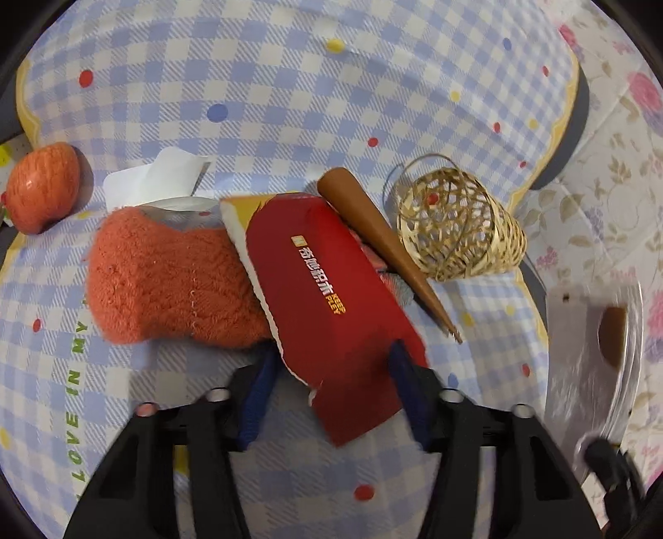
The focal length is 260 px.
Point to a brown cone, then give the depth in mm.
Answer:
(385, 245), 160 mm

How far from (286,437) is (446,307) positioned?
159mm

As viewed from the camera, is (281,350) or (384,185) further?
(384,185)

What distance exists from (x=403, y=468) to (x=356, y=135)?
0.235 metres

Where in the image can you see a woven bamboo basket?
(456, 228)

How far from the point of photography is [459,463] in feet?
0.154

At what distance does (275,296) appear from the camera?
11.6 cm

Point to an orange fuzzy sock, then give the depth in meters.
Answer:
(166, 282), 0.097 meters

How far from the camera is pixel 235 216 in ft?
0.447

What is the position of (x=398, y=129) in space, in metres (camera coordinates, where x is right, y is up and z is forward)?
(0.055, 0.131, 0.186)

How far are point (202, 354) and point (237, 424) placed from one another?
0.054 metres

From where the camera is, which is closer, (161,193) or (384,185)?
(161,193)

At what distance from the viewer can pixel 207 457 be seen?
0.049m

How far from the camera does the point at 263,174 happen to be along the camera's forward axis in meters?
0.191

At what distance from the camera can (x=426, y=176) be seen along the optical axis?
0.187m

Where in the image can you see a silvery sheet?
(589, 365)

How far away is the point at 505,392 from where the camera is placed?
172mm

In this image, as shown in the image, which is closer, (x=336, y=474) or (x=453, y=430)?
(x=453, y=430)

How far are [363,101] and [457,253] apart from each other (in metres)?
0.136

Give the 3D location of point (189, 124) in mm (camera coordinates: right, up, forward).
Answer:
(-99, 109, 131)

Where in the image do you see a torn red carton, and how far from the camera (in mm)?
(327, 307), 121 mm

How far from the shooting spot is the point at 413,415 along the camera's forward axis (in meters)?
0.078

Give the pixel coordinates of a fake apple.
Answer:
(42, 191)
